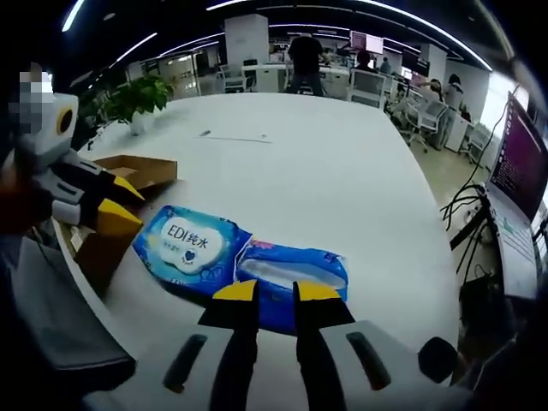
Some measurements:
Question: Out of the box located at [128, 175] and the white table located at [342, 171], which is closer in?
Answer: box

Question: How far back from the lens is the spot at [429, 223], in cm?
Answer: 27.0

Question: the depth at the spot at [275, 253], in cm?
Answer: 19.6

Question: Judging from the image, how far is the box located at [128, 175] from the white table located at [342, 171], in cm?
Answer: 43.2

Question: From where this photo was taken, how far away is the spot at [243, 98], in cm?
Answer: 85.1

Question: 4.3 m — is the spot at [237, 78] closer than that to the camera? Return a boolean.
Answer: true

